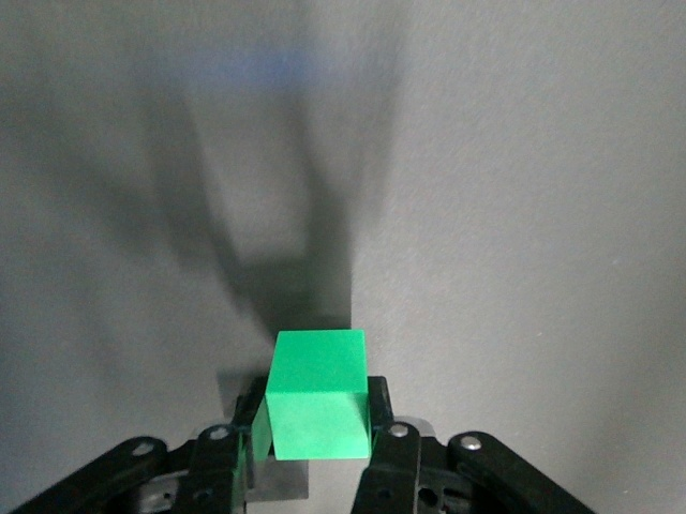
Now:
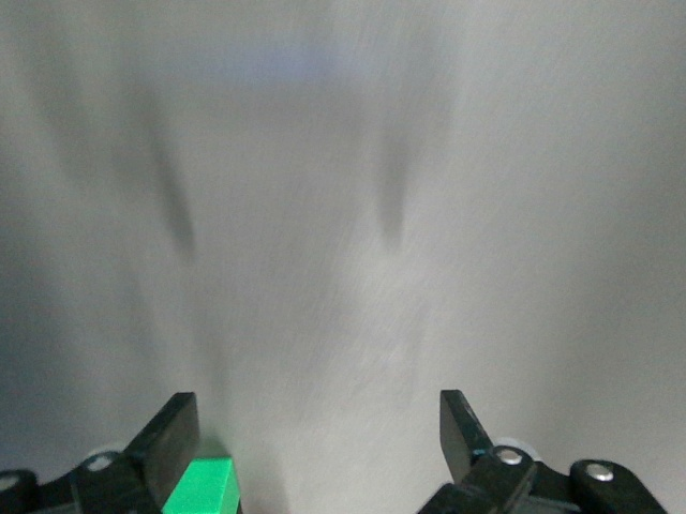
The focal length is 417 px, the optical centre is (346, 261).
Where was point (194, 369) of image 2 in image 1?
[246, 202]
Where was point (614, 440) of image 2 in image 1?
out of view
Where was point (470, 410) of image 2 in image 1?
on the gripper
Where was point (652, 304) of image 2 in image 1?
out of view
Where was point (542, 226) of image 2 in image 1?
out of view
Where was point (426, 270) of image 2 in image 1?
[576, 31]
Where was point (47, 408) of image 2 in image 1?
[44, 270]
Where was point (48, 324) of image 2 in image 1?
[38, 128]
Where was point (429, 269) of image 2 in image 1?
[581, 29]
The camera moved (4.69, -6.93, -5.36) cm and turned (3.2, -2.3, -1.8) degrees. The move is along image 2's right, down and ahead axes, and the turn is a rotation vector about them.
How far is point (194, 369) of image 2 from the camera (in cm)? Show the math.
In image 1: (246, 202)
Lens distortion: small
Corrected for the turn = (246, 202) rotated by (-3.2, 2.3, 1.8) degrees = (266, 223)
Shift in y = 223 - 369 = -146 px
Pixels from centre = 223 - 261 = -38 px
Depth = (focal length * move down - pixels from centre * move ahead) / shift = (417 * (-6.93) - (-38) * (-5.36)) / (-146) = (-2889.81 - 203.68) / (-146) = -3093.49 / (-146) = 21.2 cm
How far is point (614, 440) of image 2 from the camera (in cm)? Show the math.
In image 1: out of view, so can't triangulate
Depth ≈ 24.6 cm
